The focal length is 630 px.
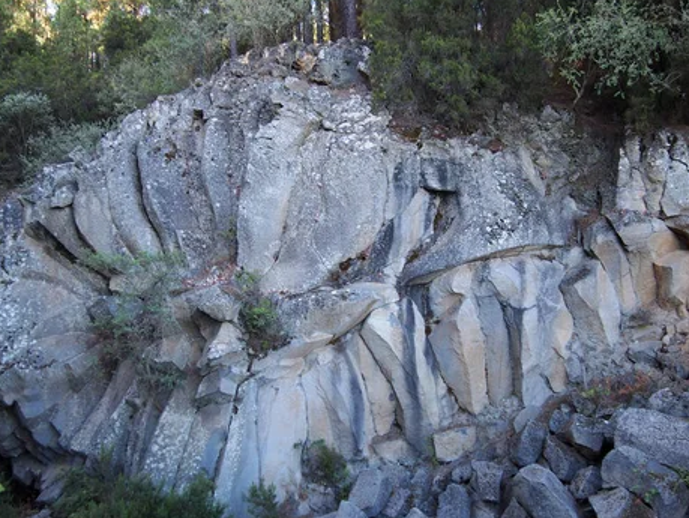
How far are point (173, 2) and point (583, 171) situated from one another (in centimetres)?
1214

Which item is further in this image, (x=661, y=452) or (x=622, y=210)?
(x=622, y=210)

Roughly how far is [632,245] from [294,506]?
7.85 meters

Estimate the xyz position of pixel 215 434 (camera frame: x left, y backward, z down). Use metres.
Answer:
(2.08, -10.37, 2.85)

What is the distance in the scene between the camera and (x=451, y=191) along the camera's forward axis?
12.2m

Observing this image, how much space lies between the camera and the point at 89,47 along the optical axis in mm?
21268

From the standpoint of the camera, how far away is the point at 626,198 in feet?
39.8

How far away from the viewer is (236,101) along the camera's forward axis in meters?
13.4

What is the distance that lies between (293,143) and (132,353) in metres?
4.93

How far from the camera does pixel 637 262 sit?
12057mm

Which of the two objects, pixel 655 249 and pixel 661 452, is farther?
pixel 655 249

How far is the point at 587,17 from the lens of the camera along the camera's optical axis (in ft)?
39.2

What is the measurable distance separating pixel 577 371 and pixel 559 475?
2.77 metres

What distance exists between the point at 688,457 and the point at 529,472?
2168 mm

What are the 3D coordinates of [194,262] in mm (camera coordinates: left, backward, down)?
(2854, -12291, 61)

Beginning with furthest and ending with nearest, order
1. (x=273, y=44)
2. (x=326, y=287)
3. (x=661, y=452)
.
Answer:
(x=273, y=44) → (x=326, y=287) → (x=661, y=452)

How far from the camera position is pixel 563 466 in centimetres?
954

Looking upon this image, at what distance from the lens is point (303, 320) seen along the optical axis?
10945 millimetres

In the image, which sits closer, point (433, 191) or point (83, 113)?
point (433, 191)

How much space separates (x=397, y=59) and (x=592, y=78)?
4409 mm

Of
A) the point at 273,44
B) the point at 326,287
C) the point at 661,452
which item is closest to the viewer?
the point at 661,452

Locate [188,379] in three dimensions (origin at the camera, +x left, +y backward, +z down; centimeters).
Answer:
(261, -1079, 202)

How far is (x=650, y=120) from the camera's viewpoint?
12.2m
